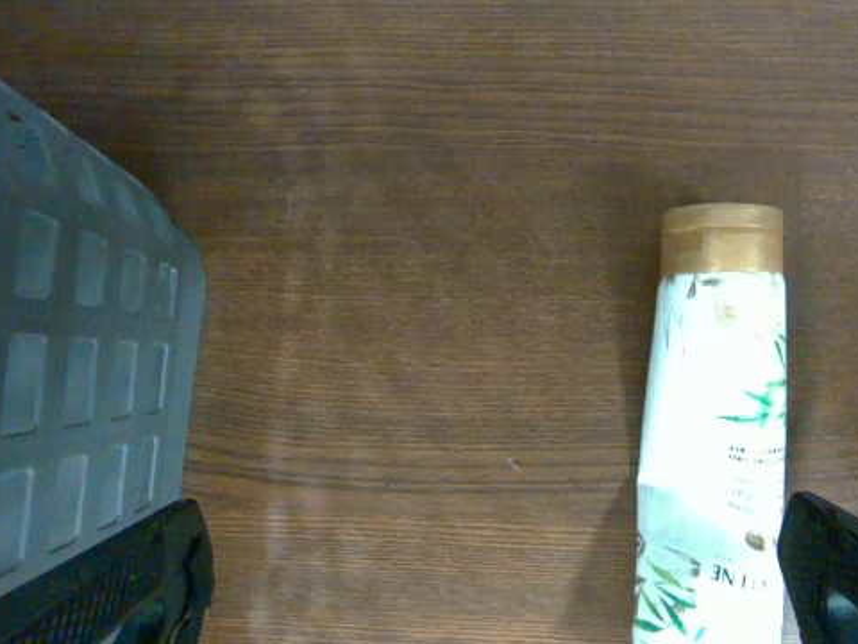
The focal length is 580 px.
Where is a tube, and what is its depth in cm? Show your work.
Pixel: (714, 448)
Edges: (644, 423), (785, 424)
Apparent size = sqrt((785 - 644)^2 + (424 - 423)^2) = 141 px
Real size: about 5.5 cm
Depth = focal length * real size / apparent size = 580 * 5.5 / 141 = 22.6 cm
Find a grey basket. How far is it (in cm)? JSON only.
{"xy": [65, 283], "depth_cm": 16.9}
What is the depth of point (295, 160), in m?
0.284
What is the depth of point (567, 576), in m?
0.261
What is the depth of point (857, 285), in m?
0.266
